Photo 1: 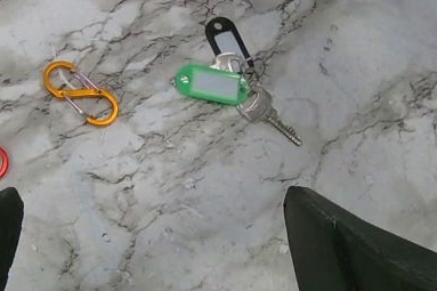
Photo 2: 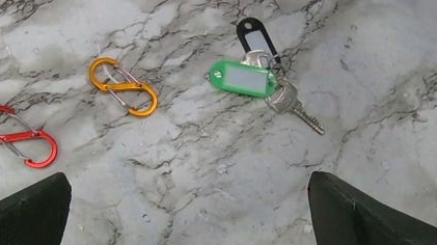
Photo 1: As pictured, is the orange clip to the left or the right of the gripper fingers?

left

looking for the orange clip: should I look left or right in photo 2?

left

